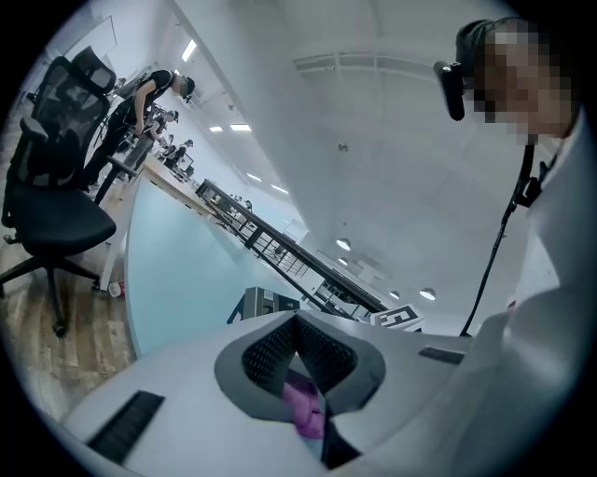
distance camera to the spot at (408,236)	11 feet
